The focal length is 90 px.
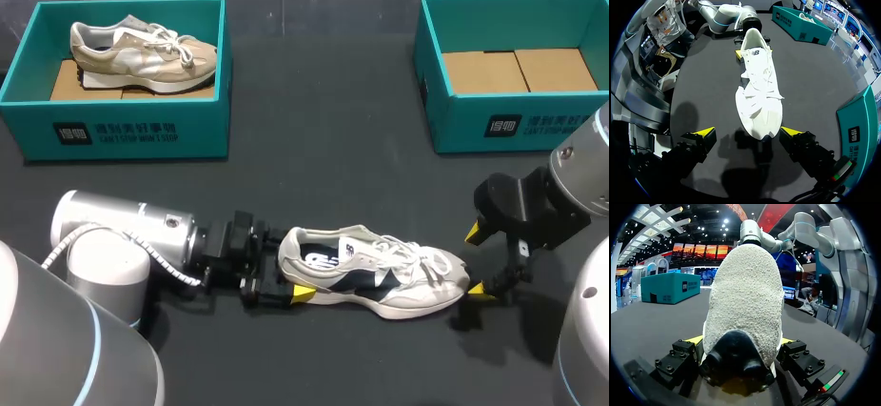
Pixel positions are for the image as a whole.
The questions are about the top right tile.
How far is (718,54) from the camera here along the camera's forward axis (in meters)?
0.339

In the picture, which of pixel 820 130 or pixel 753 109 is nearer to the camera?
pixel 753 109

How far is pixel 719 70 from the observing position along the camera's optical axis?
299 mm

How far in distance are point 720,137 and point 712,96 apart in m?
0.125

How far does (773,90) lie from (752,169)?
200 mm

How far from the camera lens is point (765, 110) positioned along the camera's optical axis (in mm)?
159

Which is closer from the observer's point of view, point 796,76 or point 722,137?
point 722,137

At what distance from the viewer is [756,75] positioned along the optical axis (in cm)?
17.5

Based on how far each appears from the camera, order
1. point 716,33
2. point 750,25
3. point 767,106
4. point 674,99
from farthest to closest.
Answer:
point 716,33, point 674,99, point 750,25, point 767,106

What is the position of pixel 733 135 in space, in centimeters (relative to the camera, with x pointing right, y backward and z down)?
(-3.7, -21.2, 9.9)

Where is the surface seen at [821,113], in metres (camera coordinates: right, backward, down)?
(0.235, -0.212, 0.052)

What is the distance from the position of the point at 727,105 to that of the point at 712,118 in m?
0.057

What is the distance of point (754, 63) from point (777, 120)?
0.128m

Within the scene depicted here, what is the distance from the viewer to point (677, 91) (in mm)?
280

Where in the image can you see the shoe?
(758, 84)

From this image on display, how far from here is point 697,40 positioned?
436 mm

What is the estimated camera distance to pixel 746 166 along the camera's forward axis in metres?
0.177

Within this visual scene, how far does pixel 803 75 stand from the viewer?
27.0 cm
